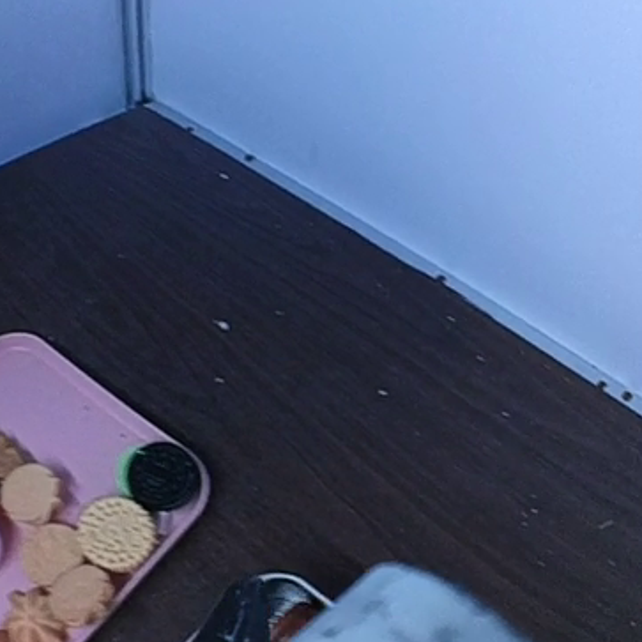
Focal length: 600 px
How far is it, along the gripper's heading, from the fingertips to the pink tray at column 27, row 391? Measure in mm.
272 mm

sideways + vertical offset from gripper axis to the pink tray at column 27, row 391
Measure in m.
left: 0.232 m and down: 0.146 m

